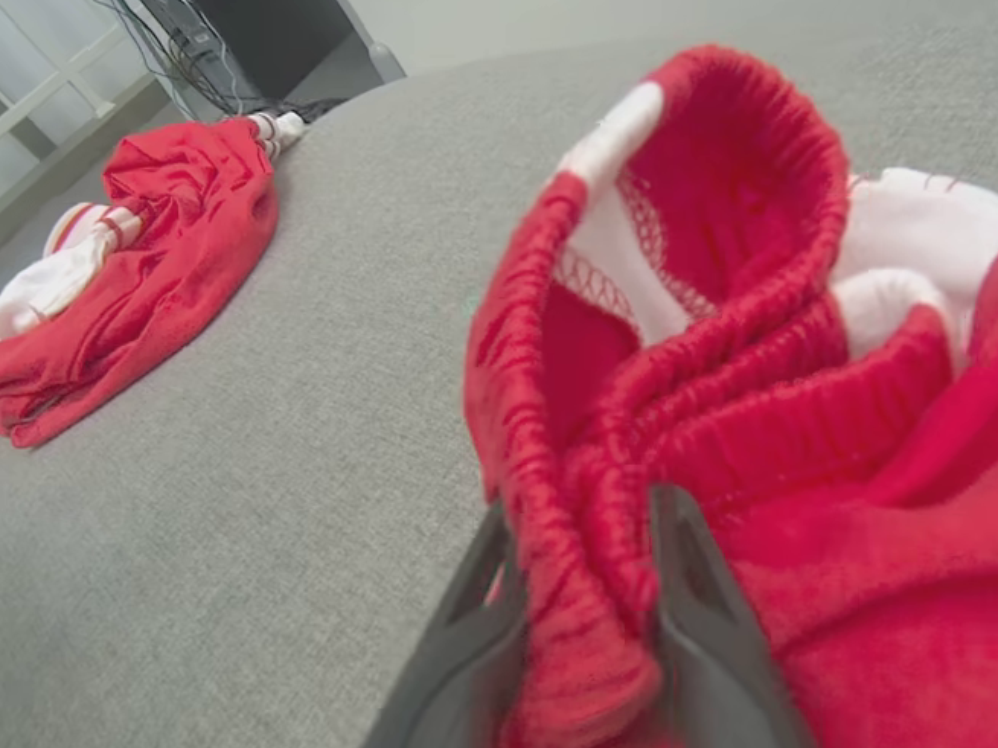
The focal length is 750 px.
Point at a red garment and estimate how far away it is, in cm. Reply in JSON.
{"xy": [186, 259], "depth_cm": 32.3}
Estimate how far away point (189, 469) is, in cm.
24.2
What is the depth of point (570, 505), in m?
0.09
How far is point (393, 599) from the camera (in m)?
0.16
